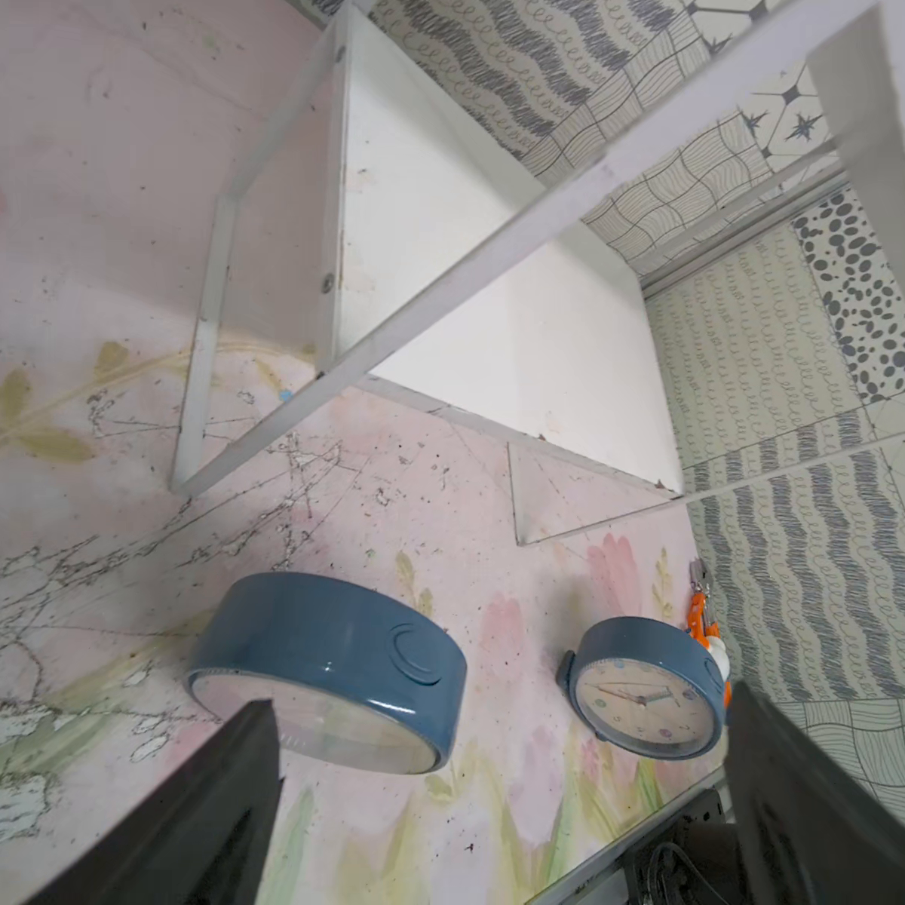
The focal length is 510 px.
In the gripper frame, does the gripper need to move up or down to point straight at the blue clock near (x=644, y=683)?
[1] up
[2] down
[2] down
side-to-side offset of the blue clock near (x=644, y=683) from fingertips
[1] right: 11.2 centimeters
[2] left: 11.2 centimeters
[1] right: 11.2 centimeters
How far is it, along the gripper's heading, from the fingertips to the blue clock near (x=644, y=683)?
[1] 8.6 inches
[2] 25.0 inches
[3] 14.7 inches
[1] 8.6 inches
